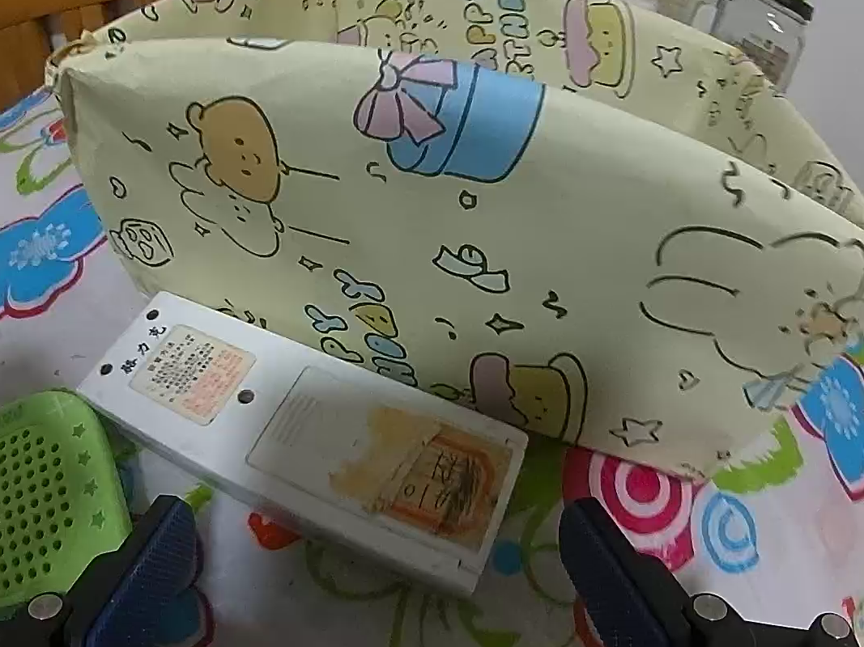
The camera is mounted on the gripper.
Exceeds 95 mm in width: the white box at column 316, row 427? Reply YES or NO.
NO.
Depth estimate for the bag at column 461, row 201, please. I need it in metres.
It's roughly 0.081 m from the lens.
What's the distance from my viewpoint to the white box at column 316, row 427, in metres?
That's 0.120 m.
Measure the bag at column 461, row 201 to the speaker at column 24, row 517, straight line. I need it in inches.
I'd say 5.0 in.
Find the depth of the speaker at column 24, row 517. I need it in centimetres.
Estimated at 10.2 cm.
